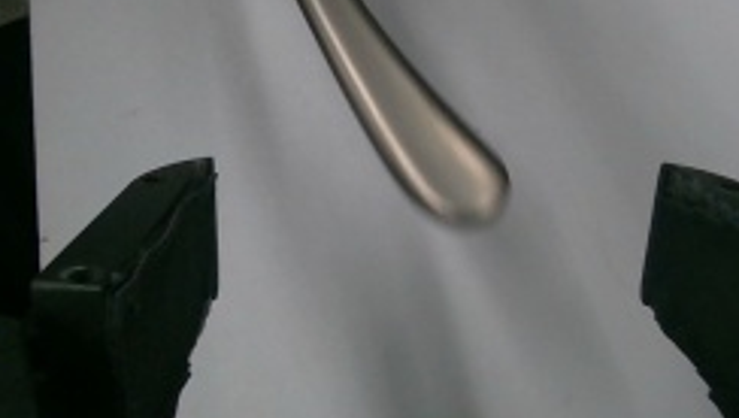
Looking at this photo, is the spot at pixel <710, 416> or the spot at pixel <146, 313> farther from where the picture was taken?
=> The more distant is the spot at pixel <710, 416>.
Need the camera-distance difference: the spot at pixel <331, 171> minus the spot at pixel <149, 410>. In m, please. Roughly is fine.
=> Approximately 0.11 meters.
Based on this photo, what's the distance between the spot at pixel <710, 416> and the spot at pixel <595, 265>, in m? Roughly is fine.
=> That's roughly 0.04 meters.
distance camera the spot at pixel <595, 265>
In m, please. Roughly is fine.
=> 0.17 meters or so.
